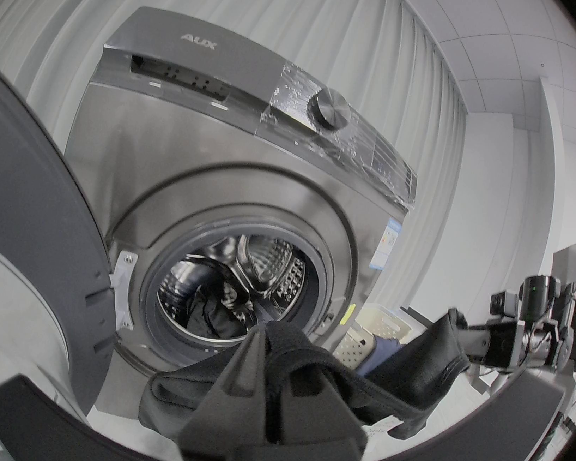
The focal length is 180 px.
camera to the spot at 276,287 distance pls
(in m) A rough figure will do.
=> 0.66
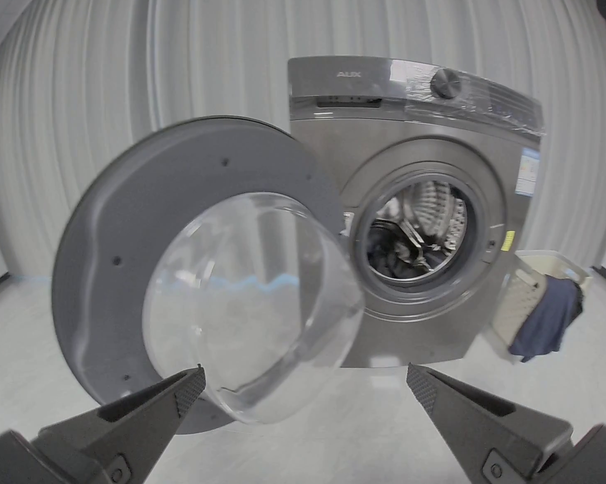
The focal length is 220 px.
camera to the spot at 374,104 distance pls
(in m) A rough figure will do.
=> 0.35
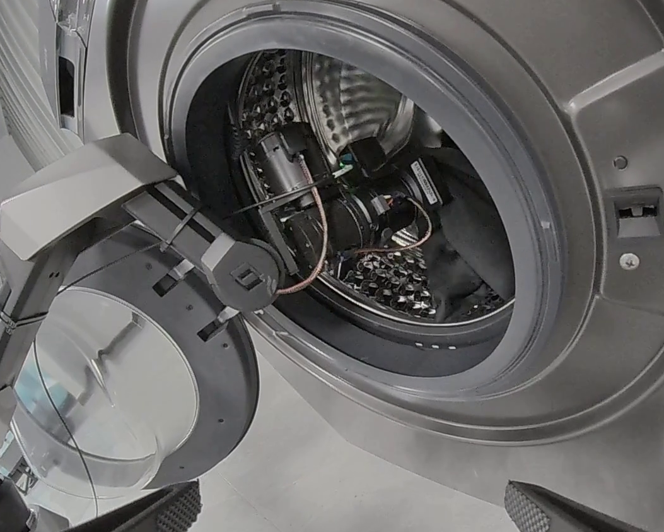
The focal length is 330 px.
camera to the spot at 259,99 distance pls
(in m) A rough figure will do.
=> 0.28
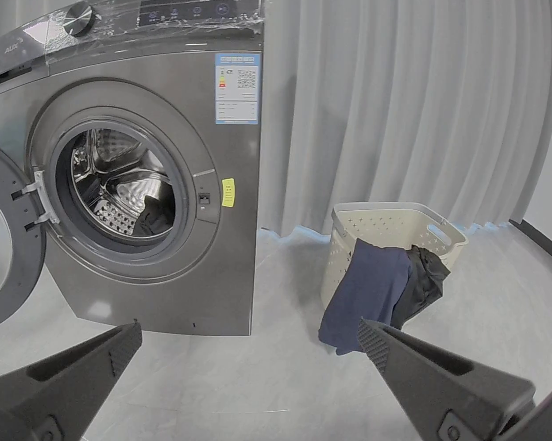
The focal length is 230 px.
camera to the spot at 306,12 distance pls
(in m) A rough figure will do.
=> 0.64
